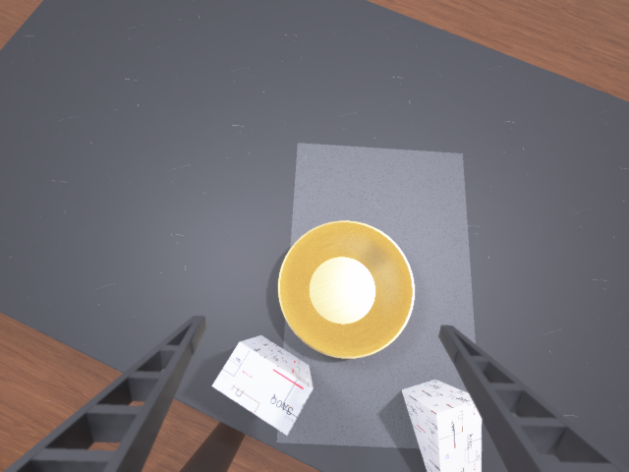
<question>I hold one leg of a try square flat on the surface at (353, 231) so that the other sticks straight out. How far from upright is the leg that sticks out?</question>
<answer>54°</answer>
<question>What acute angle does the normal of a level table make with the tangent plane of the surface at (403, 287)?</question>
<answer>36°</answer>
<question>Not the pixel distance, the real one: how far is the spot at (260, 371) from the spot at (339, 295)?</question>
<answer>194 mm</answer>
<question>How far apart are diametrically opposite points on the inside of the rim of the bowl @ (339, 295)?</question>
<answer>163 mm</answer>
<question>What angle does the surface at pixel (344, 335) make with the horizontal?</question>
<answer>46°</answer>
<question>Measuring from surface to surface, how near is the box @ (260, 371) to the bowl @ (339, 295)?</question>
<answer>22 mm</answer>
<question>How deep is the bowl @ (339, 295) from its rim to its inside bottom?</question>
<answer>45 mm</answer>
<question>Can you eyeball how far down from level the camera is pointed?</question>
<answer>75°</answer>
